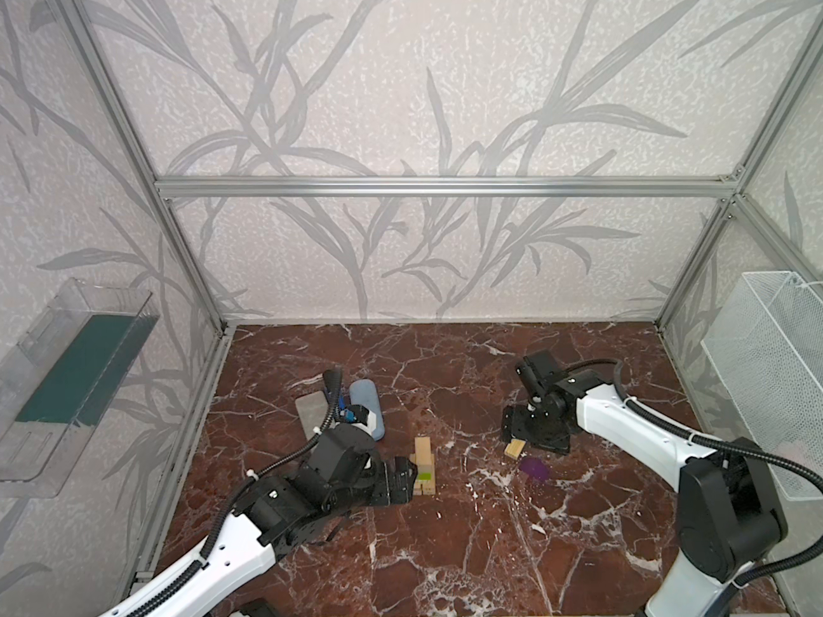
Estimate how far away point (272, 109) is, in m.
0.870
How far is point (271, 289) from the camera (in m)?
1.200
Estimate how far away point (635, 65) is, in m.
0.821
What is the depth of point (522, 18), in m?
0.769
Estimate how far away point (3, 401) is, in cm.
63.9
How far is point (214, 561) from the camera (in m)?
0.470
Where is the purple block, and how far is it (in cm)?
(535, 467), 95.5 cm
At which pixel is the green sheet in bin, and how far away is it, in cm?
(89, 376), 64.7 cm
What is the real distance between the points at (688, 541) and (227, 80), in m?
0.997
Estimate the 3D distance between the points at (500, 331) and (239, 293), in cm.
68.2
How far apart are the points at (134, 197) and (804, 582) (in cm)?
145.3
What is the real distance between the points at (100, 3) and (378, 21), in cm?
43.8
